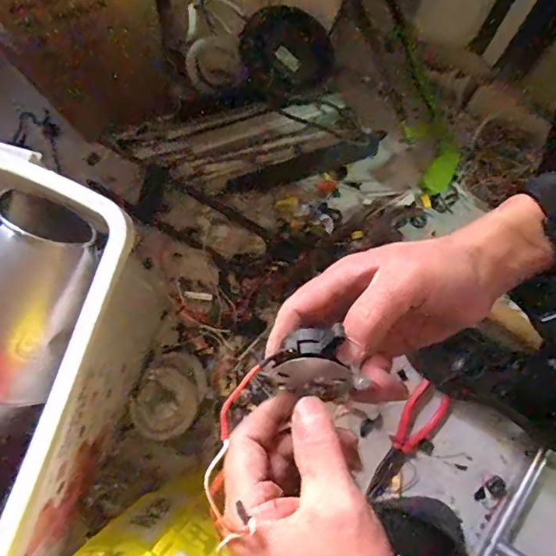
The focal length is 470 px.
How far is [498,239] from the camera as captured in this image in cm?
28.0

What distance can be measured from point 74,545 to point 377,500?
401 millimetres

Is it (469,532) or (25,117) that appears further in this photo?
(25,117)

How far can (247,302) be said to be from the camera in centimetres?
75.2

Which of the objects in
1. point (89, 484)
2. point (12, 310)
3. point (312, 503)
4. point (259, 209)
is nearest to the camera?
point (312, 503)

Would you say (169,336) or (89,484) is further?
(169,336)

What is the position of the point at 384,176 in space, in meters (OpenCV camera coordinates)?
(0.178, -0.169, 0.791)

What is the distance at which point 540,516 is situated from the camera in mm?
659

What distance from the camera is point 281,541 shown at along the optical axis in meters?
0.218

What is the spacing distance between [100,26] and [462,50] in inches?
22.29

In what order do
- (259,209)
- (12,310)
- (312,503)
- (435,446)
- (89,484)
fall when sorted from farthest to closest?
(259,209), (435,446), (89,484), (12,310), (312,503)

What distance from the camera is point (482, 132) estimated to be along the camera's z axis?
78.6 cm

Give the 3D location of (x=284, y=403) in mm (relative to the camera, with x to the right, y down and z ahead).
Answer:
(4, 73, 273)

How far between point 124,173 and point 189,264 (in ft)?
0.663

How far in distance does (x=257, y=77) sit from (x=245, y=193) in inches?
7.23

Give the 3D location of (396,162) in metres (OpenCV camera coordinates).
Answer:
(0.198, -0.193, 0.787)

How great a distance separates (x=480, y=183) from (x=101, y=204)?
0.599 meters

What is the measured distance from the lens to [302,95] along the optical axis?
749mm

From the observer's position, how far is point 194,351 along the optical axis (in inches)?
28.46

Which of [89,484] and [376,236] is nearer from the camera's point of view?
[89,484]

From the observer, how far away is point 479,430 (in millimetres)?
690

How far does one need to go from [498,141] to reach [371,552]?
0.740 m

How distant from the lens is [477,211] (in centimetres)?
77.5
